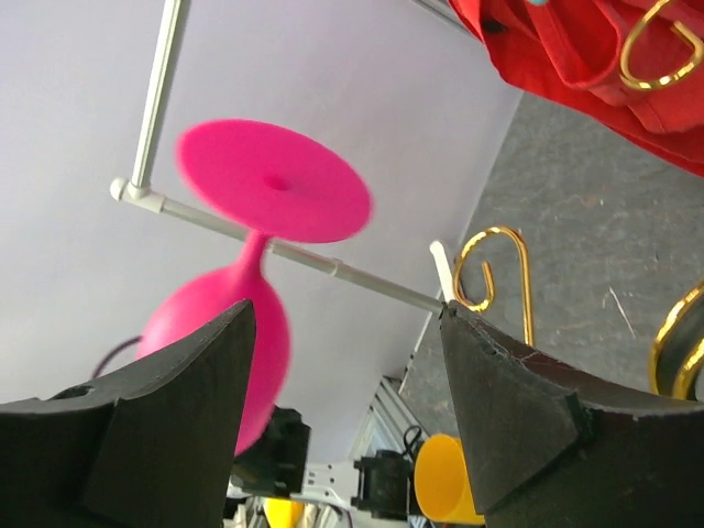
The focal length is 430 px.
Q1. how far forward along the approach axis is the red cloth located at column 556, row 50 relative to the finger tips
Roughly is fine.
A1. 17 cm

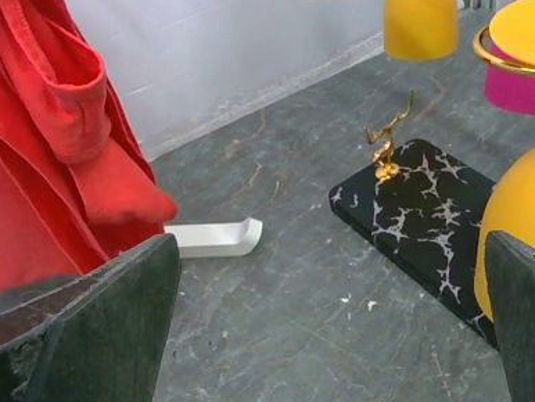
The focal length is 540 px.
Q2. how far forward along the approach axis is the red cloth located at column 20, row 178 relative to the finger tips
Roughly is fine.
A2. 12 cm

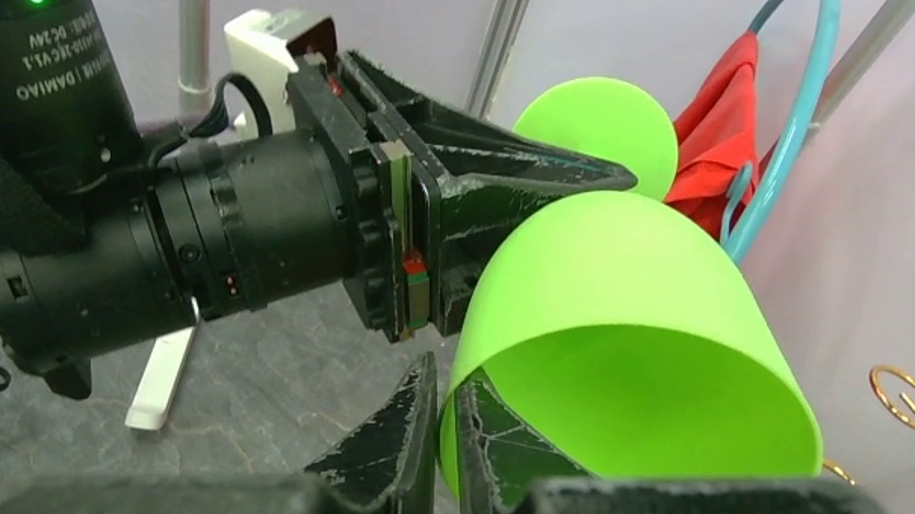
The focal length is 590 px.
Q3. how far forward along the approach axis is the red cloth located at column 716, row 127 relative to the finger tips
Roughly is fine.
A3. 29 cm

